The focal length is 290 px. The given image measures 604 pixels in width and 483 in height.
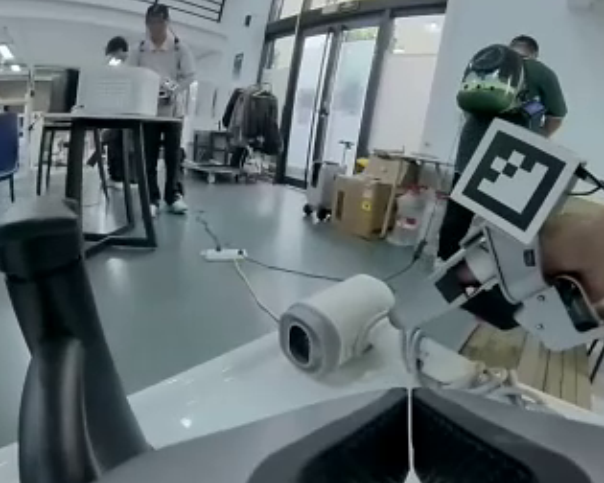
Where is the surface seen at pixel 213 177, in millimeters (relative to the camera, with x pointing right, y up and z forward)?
(-1297, 918, 4351)

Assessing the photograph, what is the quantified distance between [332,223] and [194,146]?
3892 mm

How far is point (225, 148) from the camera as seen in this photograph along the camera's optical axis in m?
5.115

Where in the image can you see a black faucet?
(62, 355)

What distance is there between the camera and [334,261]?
1.851 metres

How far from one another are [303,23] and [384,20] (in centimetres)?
150.5

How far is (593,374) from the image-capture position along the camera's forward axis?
32.53 inches

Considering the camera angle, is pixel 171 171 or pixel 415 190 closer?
pixel 415 190

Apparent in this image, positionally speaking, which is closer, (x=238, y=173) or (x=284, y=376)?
(x=284, y=376)

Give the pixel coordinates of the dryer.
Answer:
(332,324)

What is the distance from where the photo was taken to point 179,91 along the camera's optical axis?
2238 mm

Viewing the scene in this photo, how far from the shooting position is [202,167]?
4325 millimetres

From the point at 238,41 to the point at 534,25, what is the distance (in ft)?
15.572

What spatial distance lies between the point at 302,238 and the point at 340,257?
422mm

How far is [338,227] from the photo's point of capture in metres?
2.577

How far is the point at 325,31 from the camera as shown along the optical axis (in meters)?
3.691

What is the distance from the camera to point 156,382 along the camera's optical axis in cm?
83.9

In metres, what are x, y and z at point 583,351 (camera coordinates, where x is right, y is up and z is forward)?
(1.549, -0.659, 1.056)

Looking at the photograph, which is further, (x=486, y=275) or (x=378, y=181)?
(x=378, y=181)
